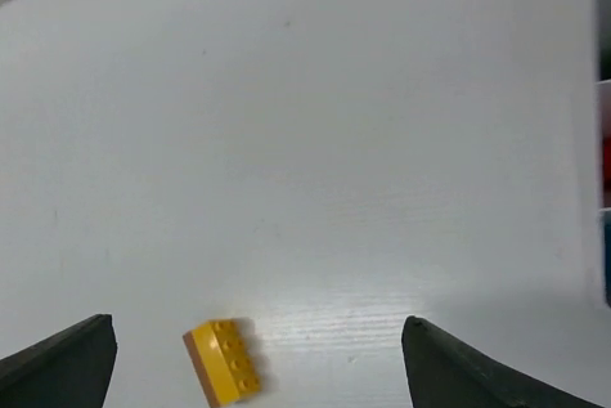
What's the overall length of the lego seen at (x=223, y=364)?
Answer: 6.4 cm
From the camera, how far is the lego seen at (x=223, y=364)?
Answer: 37.9 cm
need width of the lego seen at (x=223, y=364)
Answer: 4.0 cm
